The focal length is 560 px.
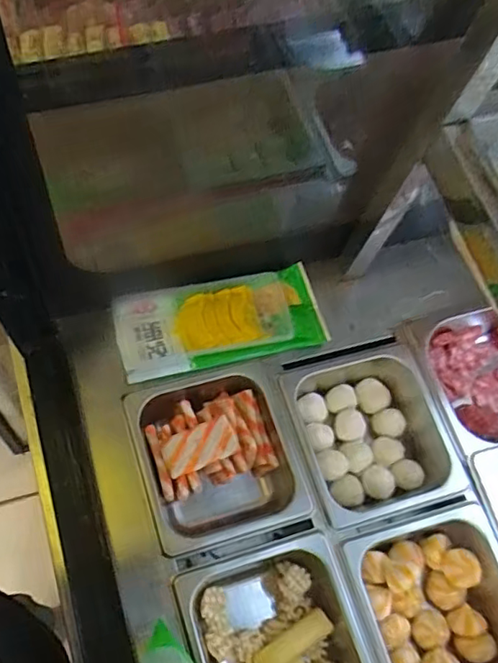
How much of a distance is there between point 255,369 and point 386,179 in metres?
0.232

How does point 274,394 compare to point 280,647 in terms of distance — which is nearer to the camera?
point 280,647

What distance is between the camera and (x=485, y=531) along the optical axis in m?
0.582

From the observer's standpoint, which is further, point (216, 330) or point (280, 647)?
point (216, 330)

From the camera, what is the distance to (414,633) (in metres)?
0.566

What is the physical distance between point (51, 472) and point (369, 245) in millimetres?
426

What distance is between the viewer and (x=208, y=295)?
0.634m

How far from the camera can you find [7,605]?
24.20 inches

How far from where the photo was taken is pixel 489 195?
1.448ft

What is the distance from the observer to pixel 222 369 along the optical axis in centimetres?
60.9

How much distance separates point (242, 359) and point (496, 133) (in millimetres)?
306

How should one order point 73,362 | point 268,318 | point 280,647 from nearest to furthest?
1. point 280,647
2. point 73,362
3. point 268,318

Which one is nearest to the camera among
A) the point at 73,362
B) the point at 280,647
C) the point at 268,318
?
the point at 280,647

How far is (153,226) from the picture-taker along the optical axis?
0.917m

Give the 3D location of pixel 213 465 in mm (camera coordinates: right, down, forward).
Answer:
(-38, 142, 583)

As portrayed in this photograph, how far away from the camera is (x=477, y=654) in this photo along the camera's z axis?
0.559m

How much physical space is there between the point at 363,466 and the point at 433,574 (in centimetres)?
13.1

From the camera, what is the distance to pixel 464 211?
0.687 metres

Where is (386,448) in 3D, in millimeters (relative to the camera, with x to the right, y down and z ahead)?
(153, 134, 643)

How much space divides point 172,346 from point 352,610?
32.0 cm

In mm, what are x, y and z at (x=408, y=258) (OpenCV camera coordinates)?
(199, -89, 742)

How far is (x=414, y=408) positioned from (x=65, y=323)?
41.3cm

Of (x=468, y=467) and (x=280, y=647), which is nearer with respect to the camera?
(x=280, y=647)
